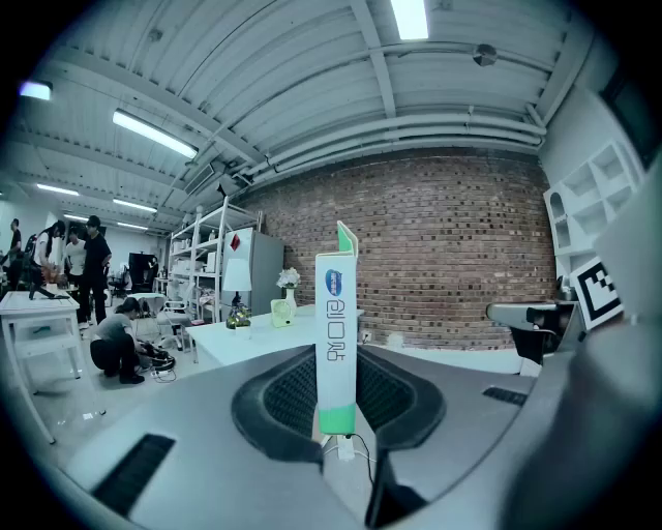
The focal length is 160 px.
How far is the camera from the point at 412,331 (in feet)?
4.543

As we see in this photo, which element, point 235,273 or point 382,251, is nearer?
point 235,273

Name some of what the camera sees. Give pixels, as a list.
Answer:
- box [337,310]

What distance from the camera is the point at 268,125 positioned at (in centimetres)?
155.8

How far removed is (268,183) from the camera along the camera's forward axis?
2.343 m

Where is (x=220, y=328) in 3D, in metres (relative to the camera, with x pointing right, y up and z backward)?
(-0.613, -0.343, -0.720)

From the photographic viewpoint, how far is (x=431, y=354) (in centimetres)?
124.5

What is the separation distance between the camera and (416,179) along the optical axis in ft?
4.749

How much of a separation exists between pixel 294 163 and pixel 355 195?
95.2 centimetres

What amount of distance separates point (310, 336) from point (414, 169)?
74.56 inches

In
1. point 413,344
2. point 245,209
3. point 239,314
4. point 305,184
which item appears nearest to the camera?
point 239,314

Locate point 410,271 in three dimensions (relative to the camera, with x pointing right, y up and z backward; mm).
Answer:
(755, -54, -1439)

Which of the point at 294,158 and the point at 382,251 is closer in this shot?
the point at 382,251

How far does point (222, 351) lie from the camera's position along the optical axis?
495 millimetres

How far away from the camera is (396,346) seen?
1.430 metres

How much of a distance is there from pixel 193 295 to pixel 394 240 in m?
2.830

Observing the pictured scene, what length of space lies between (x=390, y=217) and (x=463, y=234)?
0.757 metres

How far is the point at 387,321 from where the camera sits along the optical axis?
4.885ft
